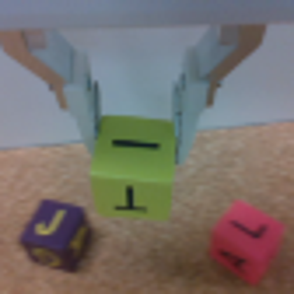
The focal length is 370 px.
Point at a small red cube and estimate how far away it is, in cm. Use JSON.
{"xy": [243, 232], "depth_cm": 24.1}
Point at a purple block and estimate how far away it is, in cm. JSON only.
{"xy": [57, 229], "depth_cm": 25.0}
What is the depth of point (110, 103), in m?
0.334
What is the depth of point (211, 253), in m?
0.263
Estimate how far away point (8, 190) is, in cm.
32.4
